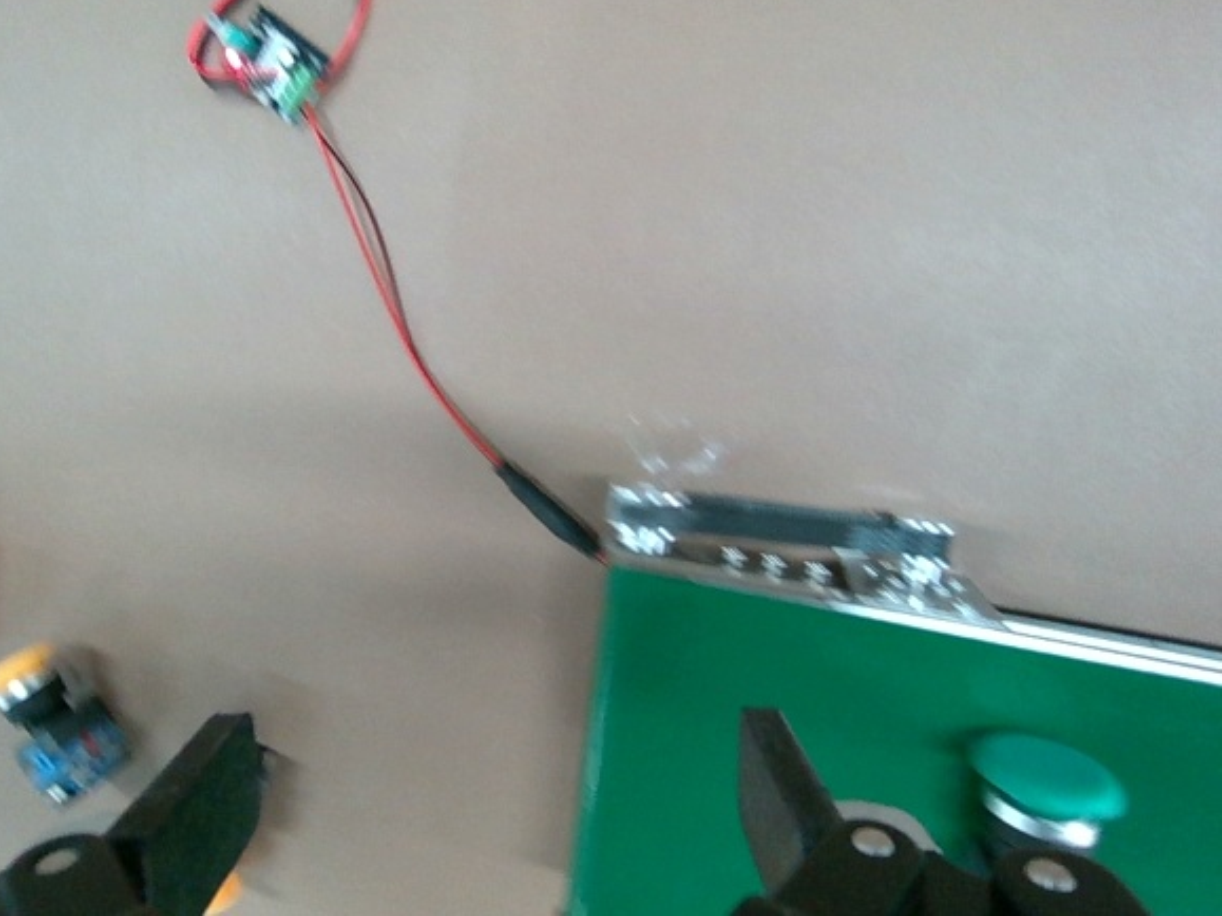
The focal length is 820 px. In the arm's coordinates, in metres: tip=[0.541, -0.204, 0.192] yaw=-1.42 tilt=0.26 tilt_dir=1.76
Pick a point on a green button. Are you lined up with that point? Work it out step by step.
Green button: pixel (1043, 781)
Spot straight below the gripper: (623, 555)
Gap right in the picture ≈ 0.133 m
Gap up in the picture ≈ -0.062 m
Picture right, in the arm's axes = (cos(yaw), sin(yaw)) = (cos(-1.42), sin(-1.42)) = (0.150, -0.989)
Picture up, in the arm's axes = (-sin(yaw), cos(yaw)) = (0.989, 0.150)
Move = gap right · picture right + gap up · picture up = 0.133 · (0.150, -0.989) + (-0.062) · (0.989, 0.150) = (-0.041, -0.141) m
New position = tip + move = (0.541, -0.204) + (-0.041, -0.141) = (0.500, -0.345) m
Distance to move = √((-0.041)² + (-0.141)²) = 0.147 m
Lined up (within 0.02 m)? 0.147 ≥ 0.02, so no
